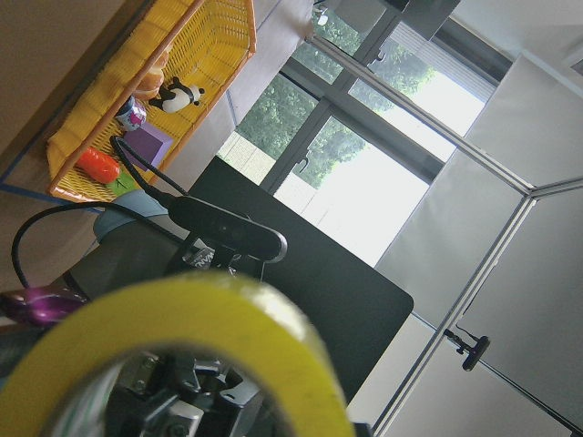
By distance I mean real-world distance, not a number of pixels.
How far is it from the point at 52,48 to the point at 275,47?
2.723 ft

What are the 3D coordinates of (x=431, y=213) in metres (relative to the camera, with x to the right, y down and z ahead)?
(0.843, -0.046, 2.563)

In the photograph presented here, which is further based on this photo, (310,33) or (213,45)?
(310,33)

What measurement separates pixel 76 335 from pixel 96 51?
49.0 cm

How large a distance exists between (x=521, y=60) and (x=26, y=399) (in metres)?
3.095

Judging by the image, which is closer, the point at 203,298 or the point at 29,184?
the point at 203,298

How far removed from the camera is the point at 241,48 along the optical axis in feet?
2.650

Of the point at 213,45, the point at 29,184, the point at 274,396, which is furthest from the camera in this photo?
the point at 213,45

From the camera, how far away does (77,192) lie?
597 millimetres

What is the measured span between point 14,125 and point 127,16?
7.69 inches

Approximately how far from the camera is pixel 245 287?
157 mm

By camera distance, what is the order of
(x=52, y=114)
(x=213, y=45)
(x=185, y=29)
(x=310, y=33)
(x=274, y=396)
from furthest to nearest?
(x=310, y=33)
(x=213, y=45)
(x=185, y=29)
(x=52, y=114)
(x=274, y=396)

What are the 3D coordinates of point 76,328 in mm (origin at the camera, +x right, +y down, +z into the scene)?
(-76, 38, 150)

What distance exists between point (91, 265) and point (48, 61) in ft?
0.842

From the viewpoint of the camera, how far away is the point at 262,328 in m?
0.149

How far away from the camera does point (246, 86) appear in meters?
1.194

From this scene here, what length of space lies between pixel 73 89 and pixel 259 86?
82.3cm

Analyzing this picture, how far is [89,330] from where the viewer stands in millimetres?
149

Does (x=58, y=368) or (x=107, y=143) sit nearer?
(x=58, y=368)

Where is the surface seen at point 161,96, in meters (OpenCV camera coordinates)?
(-0.217, -0.209, 0.708)

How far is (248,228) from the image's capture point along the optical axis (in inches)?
11.42

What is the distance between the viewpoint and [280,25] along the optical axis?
1107 millimetres

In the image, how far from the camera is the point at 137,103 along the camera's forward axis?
610mm
